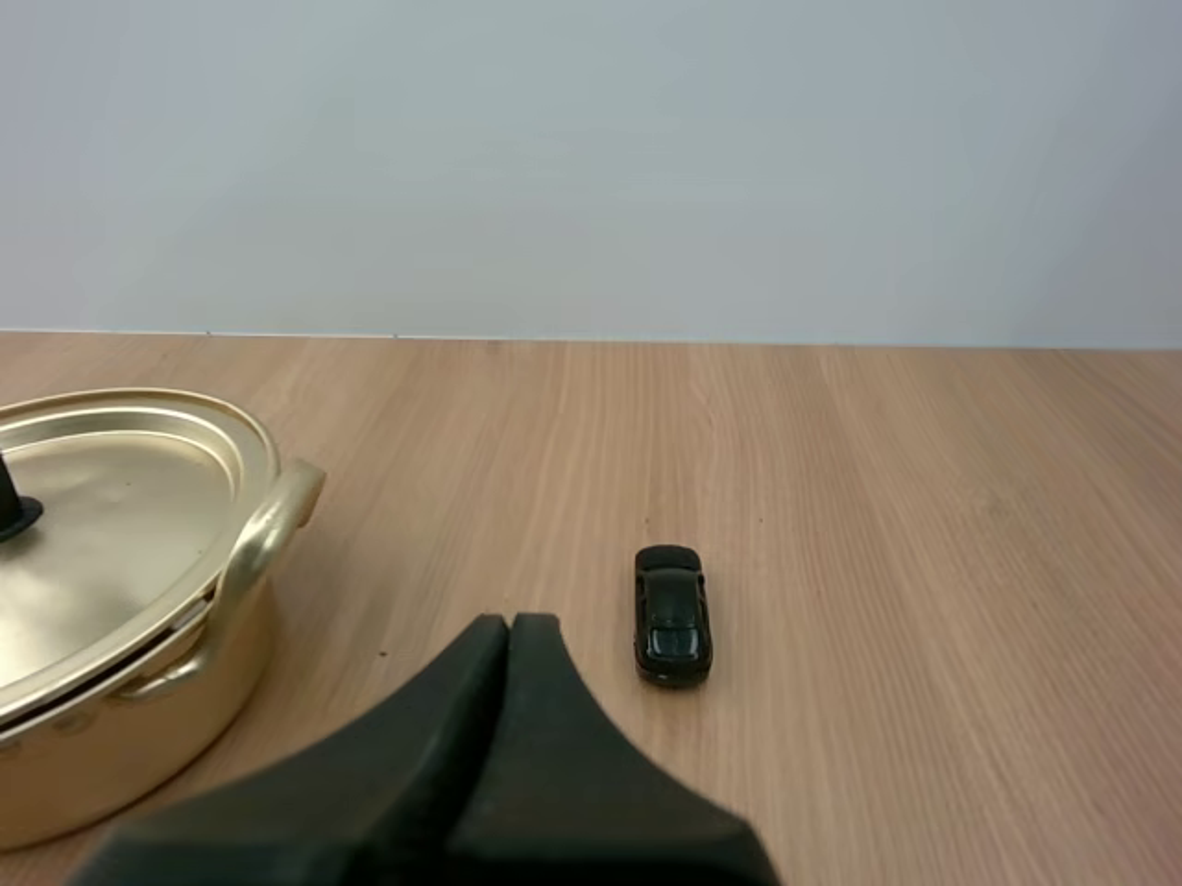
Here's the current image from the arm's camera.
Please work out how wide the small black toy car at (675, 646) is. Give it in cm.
2.6
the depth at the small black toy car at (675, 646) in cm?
25.1
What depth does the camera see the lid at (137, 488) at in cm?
25.1
